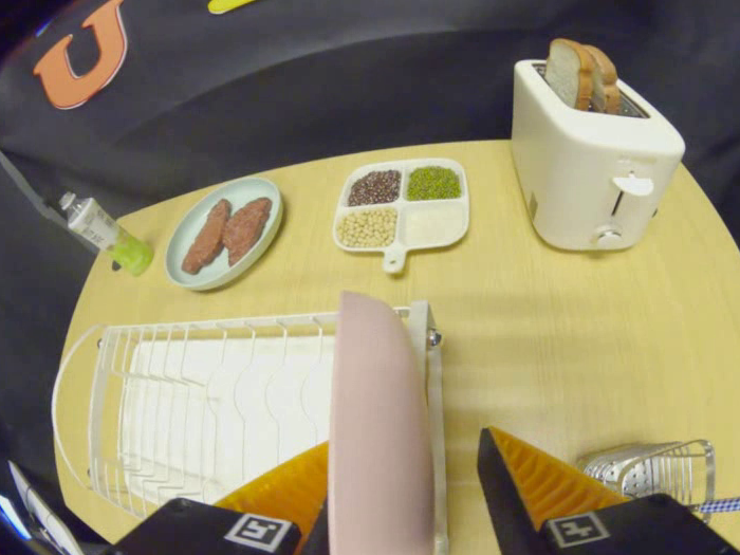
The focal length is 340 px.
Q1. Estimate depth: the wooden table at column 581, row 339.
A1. 27.4 cm

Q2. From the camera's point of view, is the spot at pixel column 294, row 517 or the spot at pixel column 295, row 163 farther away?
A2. the spot at pixel column 295, row 163

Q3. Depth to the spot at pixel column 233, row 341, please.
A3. 36.9 cm

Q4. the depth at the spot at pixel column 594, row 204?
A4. 25.3 cm

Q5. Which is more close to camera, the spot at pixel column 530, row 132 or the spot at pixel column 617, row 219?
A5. the spot at pixel column 617, row 219

